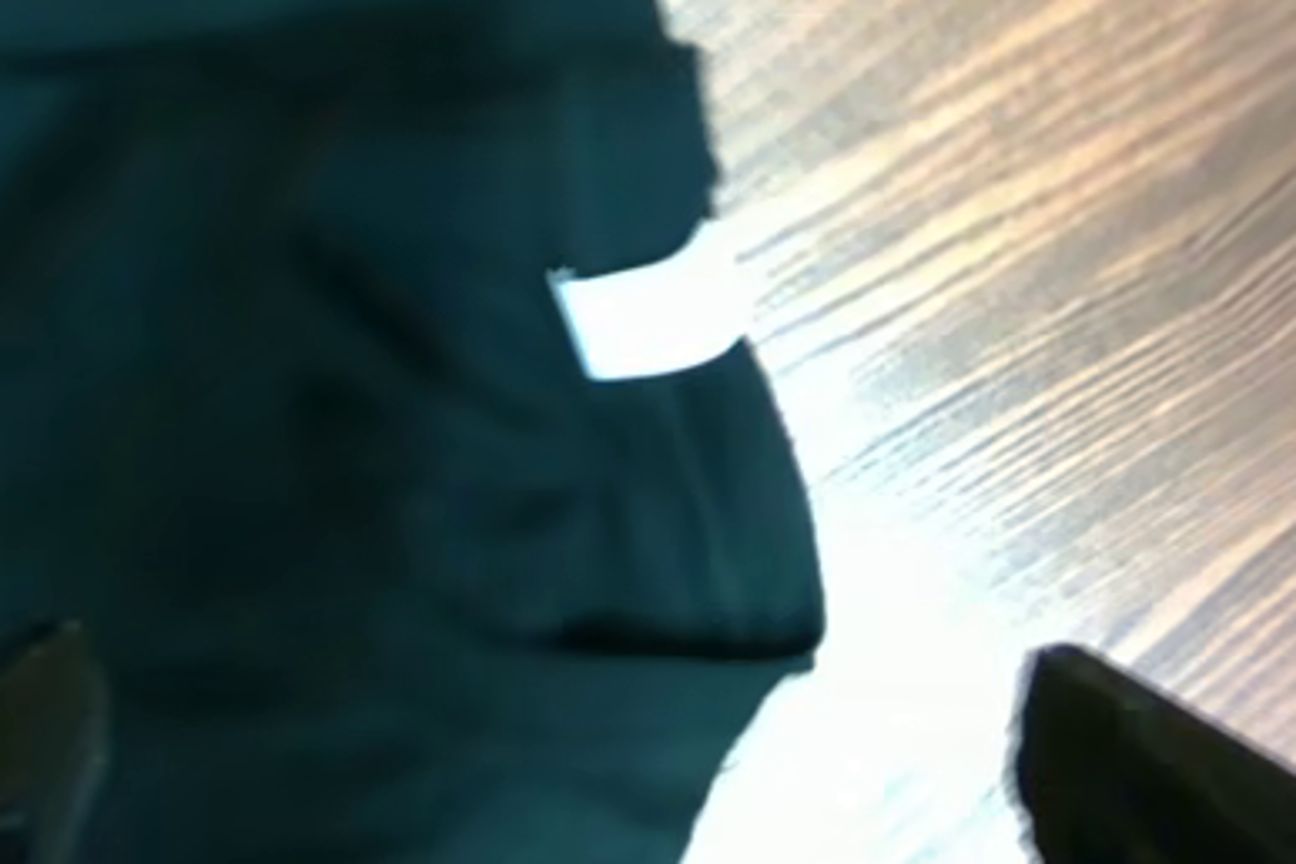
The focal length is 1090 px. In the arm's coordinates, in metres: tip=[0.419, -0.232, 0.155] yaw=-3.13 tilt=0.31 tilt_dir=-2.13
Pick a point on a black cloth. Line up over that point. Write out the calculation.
Black cloth: pixel (142, 172)
Spot straight below the gripper: (457, 347)
Gap right in the image ≈ -0.059 m
Gap up in the image ≈ 0.034 m
Image right, in the arm's axes = (cos(yaw), sin(yaw)) = (cos(-3.13), sin(-3.13)) = (-1.000, -0.012)
Image up, in the arm's axes = (-sin(yaw), cos(yaw)) = (0.012, -1.000)
Move = gap right · image right + gap up · image up = -0.059 · (-1.000, -0.012) + 0.034 · (0.012, -1.000) = (0.059, -0.033) m
Target = tip + move = (0.419, -0.232) + (0.059, -0.033) = (0.478, -0.265) m
Distance to move = √(0.059² + (-0.033)²) = 0.068 m
Lined up before moving (within 0.02 m)? 0.068 ≥ 0.02, so no
